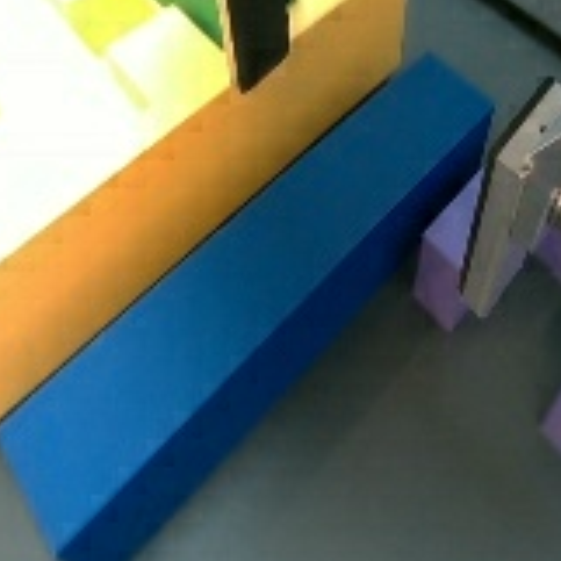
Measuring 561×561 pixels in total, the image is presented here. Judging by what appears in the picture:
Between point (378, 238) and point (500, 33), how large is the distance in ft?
0.534

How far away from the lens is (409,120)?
21.7 cm

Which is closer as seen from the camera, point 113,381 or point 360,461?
point 113,381

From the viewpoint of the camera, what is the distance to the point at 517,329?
21.3 cm

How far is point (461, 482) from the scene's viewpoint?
18.7 centimetres

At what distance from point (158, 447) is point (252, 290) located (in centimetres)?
4.8

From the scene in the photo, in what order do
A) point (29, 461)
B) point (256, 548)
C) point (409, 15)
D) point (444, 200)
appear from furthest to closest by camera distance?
1. point (409, 15)
2. point (444, 200)
3. point (256, 548)
4. point (29, 461)

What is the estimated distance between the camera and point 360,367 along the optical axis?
209 millimetres

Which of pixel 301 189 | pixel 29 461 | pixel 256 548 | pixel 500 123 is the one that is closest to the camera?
pixel 29 461

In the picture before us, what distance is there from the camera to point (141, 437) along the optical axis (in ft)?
0.532

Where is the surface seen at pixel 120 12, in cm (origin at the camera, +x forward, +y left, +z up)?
(25.3, 7.2, 9.2)

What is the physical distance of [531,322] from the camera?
0.214 meters

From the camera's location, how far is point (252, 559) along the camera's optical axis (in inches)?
7.09

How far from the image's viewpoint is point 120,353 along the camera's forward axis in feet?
0.576

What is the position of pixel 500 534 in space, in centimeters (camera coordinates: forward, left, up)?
(17.8, -7.4, -6.5)

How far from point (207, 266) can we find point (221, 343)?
2.4 cm

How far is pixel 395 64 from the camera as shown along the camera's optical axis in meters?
0.279

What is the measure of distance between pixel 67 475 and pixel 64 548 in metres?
0.015

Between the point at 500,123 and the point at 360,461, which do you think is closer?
the point at 360,461

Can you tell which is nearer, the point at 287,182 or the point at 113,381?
the point at 113,381

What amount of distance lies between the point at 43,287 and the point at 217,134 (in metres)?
0.075

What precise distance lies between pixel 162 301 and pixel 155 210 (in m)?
0.038

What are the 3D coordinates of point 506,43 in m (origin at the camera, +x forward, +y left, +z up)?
(0.294, -0.128, 0.101)
